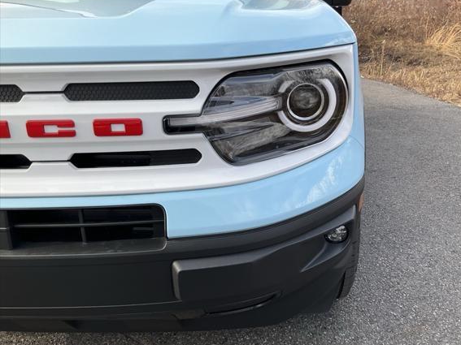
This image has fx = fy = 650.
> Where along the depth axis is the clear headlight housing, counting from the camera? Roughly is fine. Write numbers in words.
One hundred thirty-nine centimetres
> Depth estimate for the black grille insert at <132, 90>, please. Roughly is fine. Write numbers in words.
One hundred twenty-nine centimetres
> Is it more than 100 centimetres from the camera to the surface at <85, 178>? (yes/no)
Yes
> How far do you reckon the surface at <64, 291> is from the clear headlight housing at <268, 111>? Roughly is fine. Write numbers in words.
Fifty-six centimetres
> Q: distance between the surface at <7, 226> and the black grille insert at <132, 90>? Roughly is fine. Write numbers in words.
Thirty-seven centimetres
